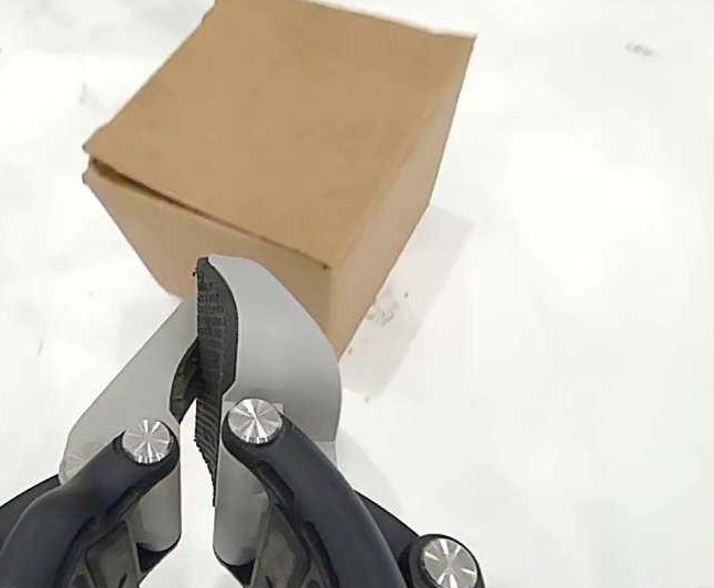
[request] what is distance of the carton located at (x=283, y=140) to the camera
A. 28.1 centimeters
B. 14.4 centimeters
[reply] B. 14.4 centimeters
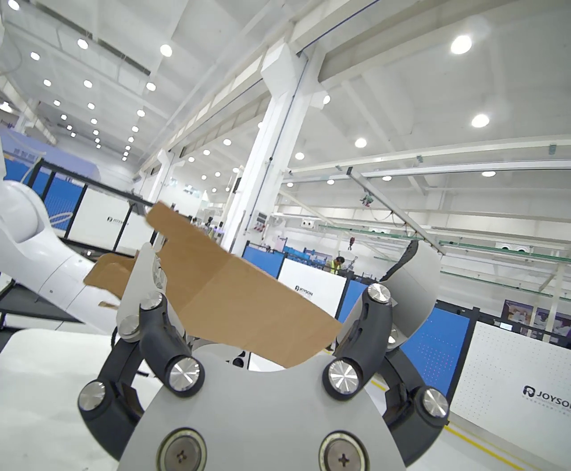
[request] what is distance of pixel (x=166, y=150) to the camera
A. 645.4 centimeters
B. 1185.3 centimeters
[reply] A. 645.4 centimeters
